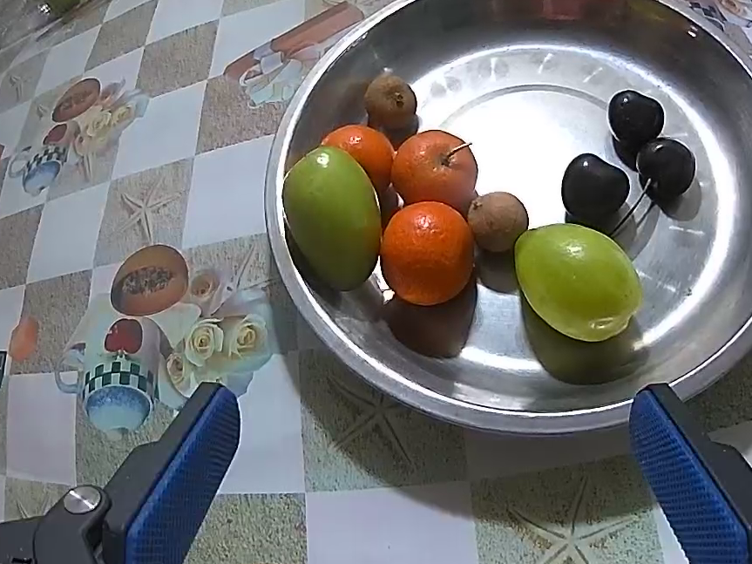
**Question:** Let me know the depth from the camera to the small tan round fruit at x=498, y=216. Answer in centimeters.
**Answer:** 20.7 cm

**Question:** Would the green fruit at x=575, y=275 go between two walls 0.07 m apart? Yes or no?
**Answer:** yes

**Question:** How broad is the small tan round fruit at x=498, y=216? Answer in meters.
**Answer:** 0.023 m

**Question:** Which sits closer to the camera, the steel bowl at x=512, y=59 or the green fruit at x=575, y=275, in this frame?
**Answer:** the green fruit

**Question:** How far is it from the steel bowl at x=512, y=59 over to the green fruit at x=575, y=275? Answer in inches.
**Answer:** 5.6 in

